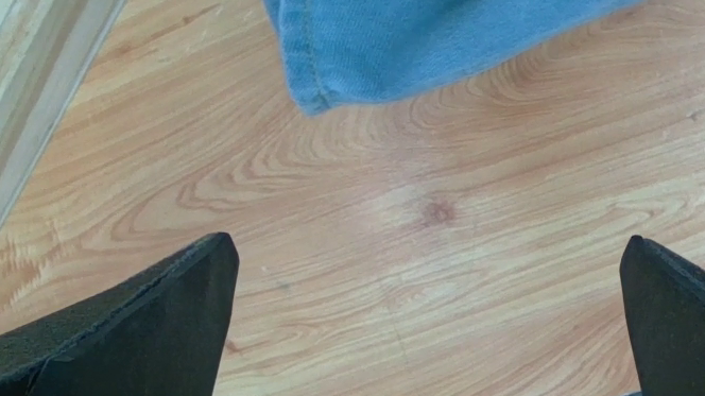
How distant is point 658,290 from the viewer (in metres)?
0.119

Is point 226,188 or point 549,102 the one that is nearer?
point 549,102

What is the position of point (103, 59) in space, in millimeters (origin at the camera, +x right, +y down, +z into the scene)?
(-127, -72, 370)

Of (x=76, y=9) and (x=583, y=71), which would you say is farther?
(x=76, y=9)

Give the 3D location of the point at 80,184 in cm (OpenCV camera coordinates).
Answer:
(-14.3, -0.8, 38.4)

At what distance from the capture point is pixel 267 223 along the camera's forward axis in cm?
36.1

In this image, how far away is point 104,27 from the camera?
1.182ft

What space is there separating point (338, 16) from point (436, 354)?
0.564 ft

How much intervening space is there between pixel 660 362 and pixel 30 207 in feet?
1.173

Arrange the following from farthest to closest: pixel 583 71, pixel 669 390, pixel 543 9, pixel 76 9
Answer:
pixel 76 9 > pixel 583 71 > pixel 543 9 > pixel 669 390

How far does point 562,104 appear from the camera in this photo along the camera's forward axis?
1.032 feet

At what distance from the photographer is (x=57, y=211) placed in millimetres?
389

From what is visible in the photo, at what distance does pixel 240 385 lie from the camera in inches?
14.87

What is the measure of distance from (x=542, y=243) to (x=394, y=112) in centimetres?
9.6

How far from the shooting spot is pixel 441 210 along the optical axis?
33.7 cm

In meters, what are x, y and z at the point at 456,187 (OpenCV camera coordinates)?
(0.051, -0.005, 0.333)

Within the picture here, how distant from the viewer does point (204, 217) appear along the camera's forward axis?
1.209ft

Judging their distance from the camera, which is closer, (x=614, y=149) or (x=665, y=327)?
(x=665, y=327)

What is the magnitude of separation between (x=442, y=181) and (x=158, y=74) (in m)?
0.155

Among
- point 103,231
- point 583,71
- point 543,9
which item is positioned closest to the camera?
point 543,9

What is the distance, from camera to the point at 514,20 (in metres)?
0.289

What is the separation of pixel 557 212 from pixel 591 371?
0.263ft

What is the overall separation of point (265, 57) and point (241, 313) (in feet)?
0.436
